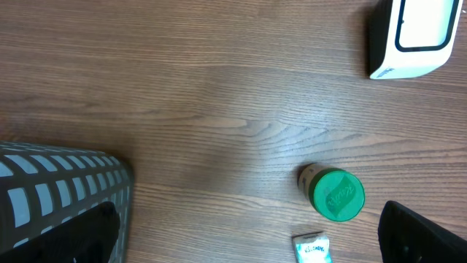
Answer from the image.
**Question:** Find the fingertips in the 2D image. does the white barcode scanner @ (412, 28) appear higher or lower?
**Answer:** The white barcode scanner @ (412, 28) is higher in the 2D image.

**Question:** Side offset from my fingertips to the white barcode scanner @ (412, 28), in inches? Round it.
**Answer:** The lateral move that lines the hand up with the white barcode scanner @ (412, 28) is 9 inches to the right.

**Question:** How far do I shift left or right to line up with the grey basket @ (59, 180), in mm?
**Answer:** Seen from the wrist camera, the grey basket @ (59, 180) is offset from the fingertips by 149 millimeters to the left.

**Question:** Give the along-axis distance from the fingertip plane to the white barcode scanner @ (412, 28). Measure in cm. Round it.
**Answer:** For the fingertips to be even with the white barcode scanner @ (412, 28), the arm must advance 27 centimeters.

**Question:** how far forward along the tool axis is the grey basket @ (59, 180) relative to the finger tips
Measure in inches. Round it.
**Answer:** The grey basket @ (59, 180) lies ahead of the gripper tips, along the gripper axis, by 4 inches.

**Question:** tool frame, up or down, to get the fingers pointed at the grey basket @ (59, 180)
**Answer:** In the gripper's frame, the vertical direction toward the grey basket @ (59, 180) is down.

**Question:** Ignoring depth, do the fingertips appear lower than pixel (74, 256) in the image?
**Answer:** No.

